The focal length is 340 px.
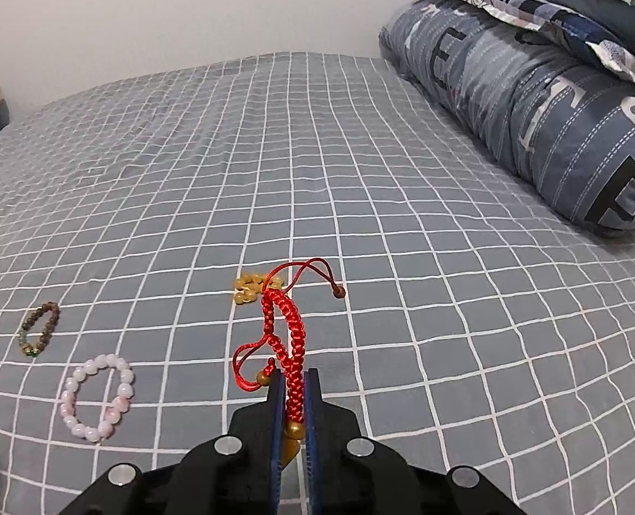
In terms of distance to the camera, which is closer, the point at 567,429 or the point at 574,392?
the point at 567,429

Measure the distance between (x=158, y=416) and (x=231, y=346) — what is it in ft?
0.265

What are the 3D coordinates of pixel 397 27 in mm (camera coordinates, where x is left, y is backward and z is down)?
(-237, -800, -676)

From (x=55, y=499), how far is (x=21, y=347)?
6.56 inches

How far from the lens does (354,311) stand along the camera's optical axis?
0.282 metres

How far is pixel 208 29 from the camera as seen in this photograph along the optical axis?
85.3 cm

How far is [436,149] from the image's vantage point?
0.582 m

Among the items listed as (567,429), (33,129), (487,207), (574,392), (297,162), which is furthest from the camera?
(33,129)

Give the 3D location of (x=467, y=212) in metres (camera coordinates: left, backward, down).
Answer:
(-0.196, -0.412, -0.062)

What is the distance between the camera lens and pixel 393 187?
0.460m

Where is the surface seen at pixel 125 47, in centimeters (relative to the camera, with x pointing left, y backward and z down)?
(60.9, -82.7, -72.2)

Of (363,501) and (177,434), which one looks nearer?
(363,501)

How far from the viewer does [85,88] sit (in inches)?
34.56

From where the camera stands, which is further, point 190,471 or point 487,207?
point 487,207

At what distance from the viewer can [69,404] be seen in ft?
0.638

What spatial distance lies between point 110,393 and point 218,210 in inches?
10.26

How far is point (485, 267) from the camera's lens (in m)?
0.325

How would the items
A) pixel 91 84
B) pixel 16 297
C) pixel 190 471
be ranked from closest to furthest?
pixel 190 471
pixel 16 297
pixel 91 84

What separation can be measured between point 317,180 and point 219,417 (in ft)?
1.151

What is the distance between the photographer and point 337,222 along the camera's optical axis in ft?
1.277

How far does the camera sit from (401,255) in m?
0.340

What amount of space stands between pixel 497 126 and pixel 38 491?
2.471 feet

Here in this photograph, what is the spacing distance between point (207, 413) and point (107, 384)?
0.300ft
